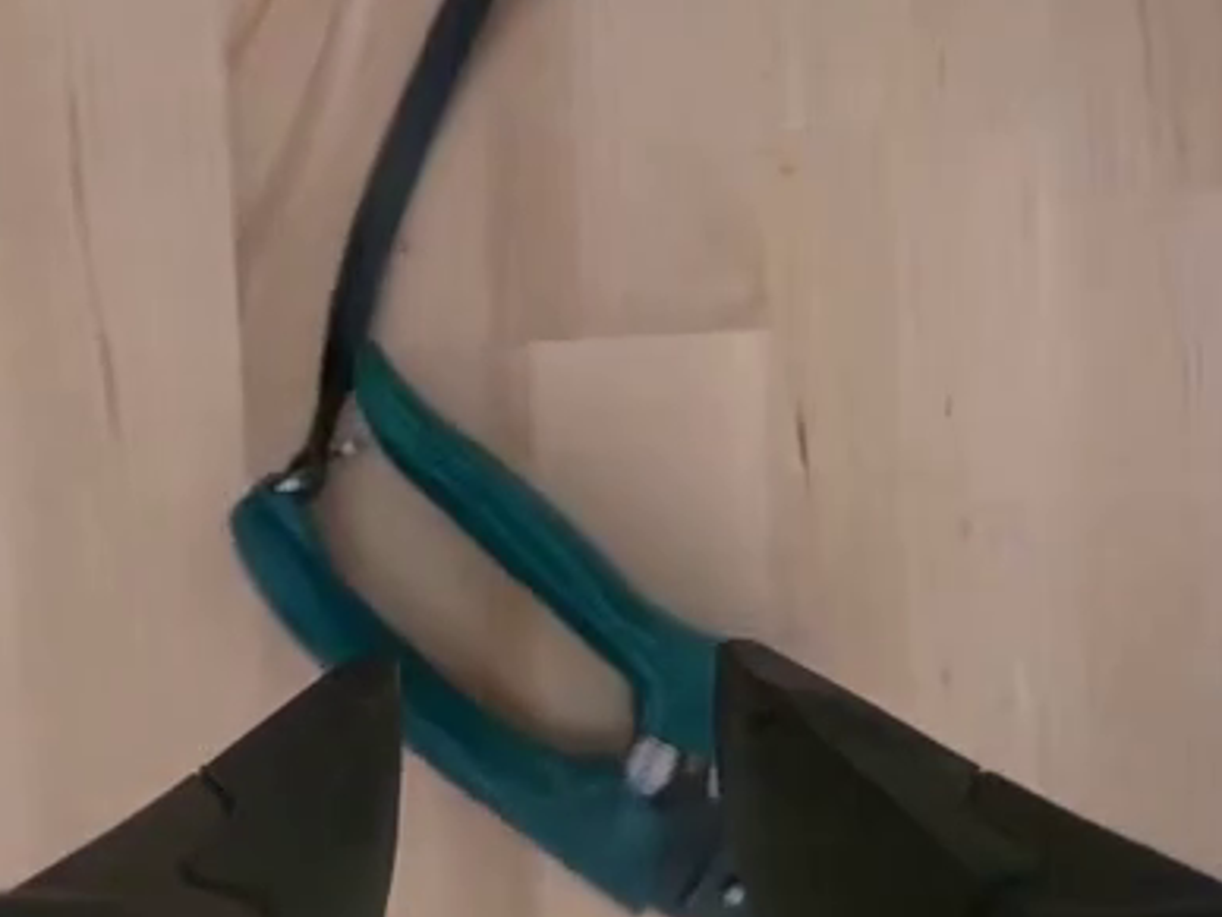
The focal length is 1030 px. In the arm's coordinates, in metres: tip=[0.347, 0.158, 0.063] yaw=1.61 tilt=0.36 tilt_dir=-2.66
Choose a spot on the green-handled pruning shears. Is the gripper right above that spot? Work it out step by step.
Green-handled pruning shears: pixel (508, 553)
Going straight down, the gripper lands at: (588, 608)
Gap right in the image ≈ -0.014 m
Gap up in the image ≈ 0.010 m
Image right, in the arm's axes = (cos(yaw), sin(yaw)) = (cos(1.61), sin(1.61)) = (-0.039, 0.999)
Image up, in the arm's axes = (-sin(yaw), cos(yaw)) = (-0.999, -0.039)
Move = gap right × image right + gap up × image up = -0.014 × (-0.039, 0.999) + 0.010 × (-0.999, -0.039) = (-0.009, -0.014) m
New position = tip + move = (0.347, 0.158) + (-0.009, -0.014) = (0.338, 0.144) m
Length of the move = √((-0.009)² + (-0.014)²) = 0.017 m
Lined up (within 0.02 m)? 0.017 < 0.02, so yes
